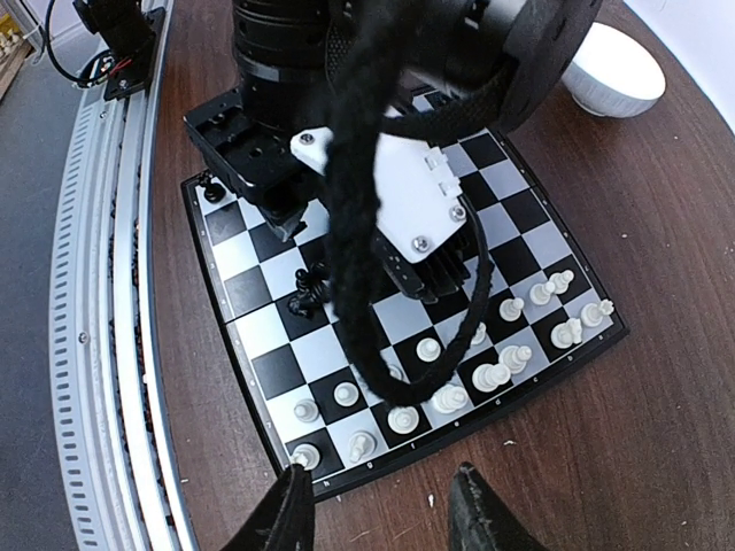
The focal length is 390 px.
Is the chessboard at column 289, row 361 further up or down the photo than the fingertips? up
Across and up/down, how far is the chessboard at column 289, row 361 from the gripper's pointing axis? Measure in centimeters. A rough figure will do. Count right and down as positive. (-6, 7)
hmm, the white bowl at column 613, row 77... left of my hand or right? right
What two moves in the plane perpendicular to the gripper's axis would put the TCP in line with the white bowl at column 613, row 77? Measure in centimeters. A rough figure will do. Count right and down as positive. (26, -15)
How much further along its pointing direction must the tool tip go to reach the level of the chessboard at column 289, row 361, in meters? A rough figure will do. 0.15
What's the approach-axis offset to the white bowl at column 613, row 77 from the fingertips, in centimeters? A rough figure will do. 33
